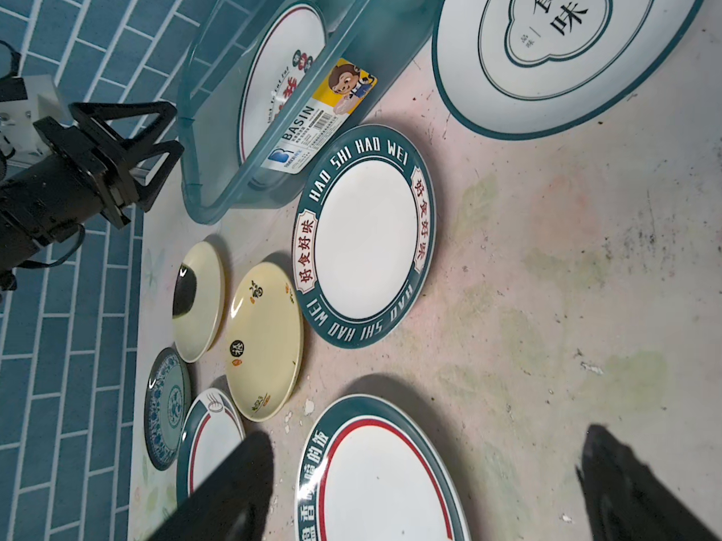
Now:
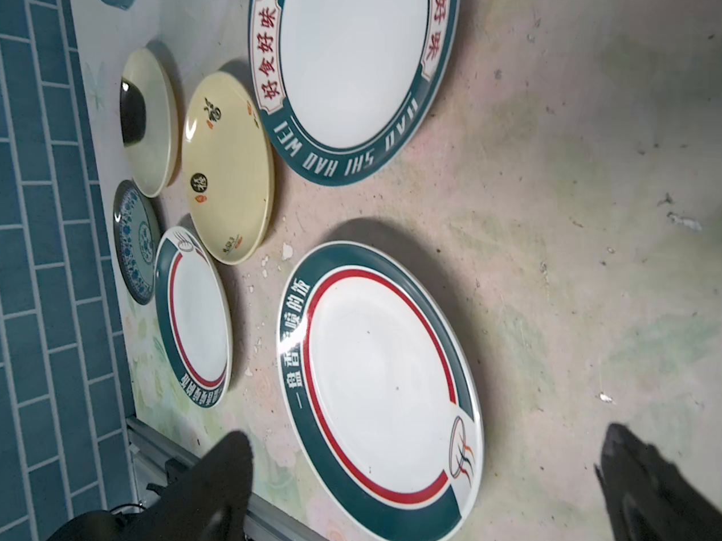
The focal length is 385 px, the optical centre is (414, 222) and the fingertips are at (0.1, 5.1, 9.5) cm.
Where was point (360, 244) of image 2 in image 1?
[372, 396]
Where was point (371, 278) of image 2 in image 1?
[380, 426]
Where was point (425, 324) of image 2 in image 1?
[425, 465]
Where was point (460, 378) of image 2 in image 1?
[454, 513]
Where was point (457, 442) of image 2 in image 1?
out of view
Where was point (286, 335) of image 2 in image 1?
[305, 488]
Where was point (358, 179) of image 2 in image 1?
[370, 342]
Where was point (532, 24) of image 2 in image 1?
[483, 239]
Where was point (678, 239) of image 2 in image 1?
[591, 381]
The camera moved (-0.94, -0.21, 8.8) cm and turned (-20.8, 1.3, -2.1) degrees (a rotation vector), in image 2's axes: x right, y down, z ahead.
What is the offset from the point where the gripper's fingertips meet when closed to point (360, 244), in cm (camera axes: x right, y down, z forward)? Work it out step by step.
Match in image 1: (372, 396)
Lens distortion: small
Without the rotation = (372, 396) rotated by (20.8, -1.3, 2.1) degrees = (364, 244)
Parallax in x = 364 - 360 = 4 px, too small to triangulate
Depth ≈ 23.5 cm
Right of the camera = (x - centre x) · depth / focal length = (360 - 414) · 23.5 / 385 = -3.3 cm
Down from the camera = (y - centre y) · depth / focal length = (244 - 222) · 23.5 / 385 = 1.3 cm
From the fingertips = (right, down, depth) - fingertips = (-3.3, 1.3, 23.5) - (0.1, 5.1, 9.5) = (-3.4, -3.8, 14.0) cm
If I closed now, would that point be between the fingertips? no
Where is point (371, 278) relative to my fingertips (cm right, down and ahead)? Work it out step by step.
Match in image 1: (380, 426)
Lens distortion: small
Without the rotation = (380, 426) rotated by (20.8, -1.3, 2.1) degrees = (371, 269)
Parallax in y = 269 - 278 = -9 px, too small to triangulate
Depth ≈ 24.7 cm
Right of the camera ≈ -2.8 cm
Down from the camera ≈ 3.3 cm
From the fingertips = (right, down, depth) - fingertips = (-2.8, 3.3, 24.7) - (0.1, 5.1, 9.5) = (-2.9, -1.8, 15.2) cm
If I closed now, would that point be between the fingertips? no
